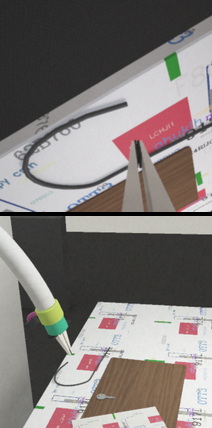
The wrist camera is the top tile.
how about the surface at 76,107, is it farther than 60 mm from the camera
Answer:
Yes
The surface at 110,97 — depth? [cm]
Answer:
About 13.7 cm from the camera.
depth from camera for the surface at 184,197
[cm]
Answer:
Roughly 30.7 cm.
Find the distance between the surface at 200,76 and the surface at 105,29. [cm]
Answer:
About 62.0 cm, straight-line.
